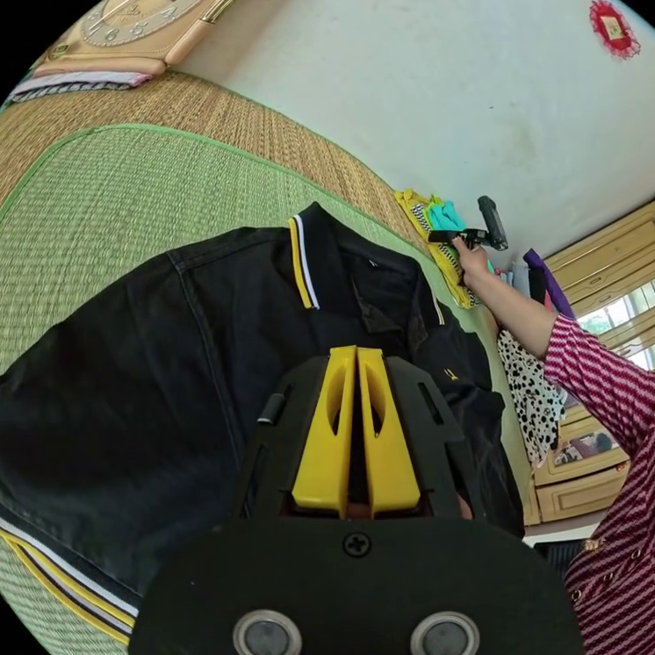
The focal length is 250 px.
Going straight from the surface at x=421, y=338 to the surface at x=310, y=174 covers 383 millimeters.
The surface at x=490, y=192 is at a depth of 873 millimeters.
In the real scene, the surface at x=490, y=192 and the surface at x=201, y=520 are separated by 1326 millimeters, point to point.
